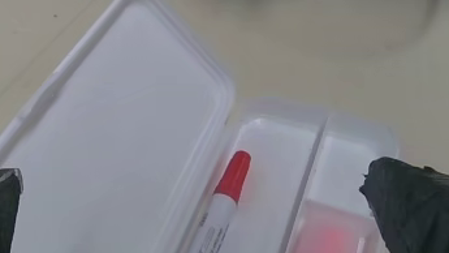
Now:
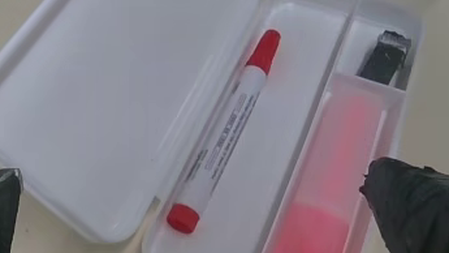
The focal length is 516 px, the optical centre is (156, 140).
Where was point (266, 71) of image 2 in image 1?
[235, 198]
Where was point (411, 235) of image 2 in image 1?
on the gripper
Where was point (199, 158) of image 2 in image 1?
out of view
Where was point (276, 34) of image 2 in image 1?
[246, 155]
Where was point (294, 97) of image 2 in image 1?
[266, 226]
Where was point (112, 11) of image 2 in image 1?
[61, 157]
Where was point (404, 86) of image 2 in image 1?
hidden
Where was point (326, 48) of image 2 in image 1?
[297, 169]
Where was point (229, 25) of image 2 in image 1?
[194, 151]
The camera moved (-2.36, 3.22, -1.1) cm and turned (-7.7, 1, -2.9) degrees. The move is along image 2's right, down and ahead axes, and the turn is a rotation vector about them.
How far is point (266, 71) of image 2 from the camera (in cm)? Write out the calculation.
In image 1: (235, 198)
Lens distortion: small
Corrected for the turn = (235, 198) rotated by (7.7, -1, 2.9) degrees = (224, 132)
Parallax in y = 132 - 71 = 61 px
Pixels from centre = 132 - 140 = -8 px
Depth = (focal length * move down - pixels from centre * move ahead) / parallax = (516 * 3.22 - (-8) * (-1.1)) / 61 = (1661.52 - 8.8) / 61 = 1652.72 / 61 = 27.1 cm
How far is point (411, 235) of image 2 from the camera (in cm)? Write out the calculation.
In image 1: it moves with the camera, so can't triangulate
Estimated depth: about 8.7 cm
